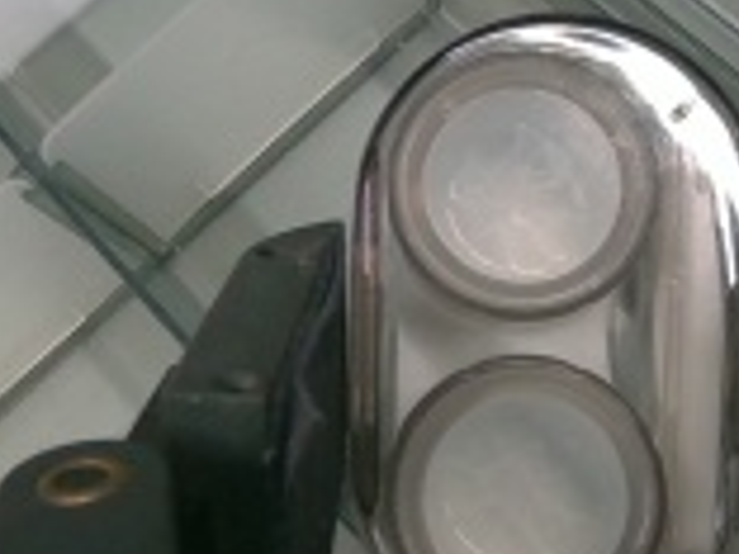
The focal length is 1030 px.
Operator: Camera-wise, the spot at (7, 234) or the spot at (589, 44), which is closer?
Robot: spot at (589, 44)
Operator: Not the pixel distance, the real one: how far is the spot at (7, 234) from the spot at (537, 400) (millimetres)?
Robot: 83
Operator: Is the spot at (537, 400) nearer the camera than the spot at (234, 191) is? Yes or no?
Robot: Yes.
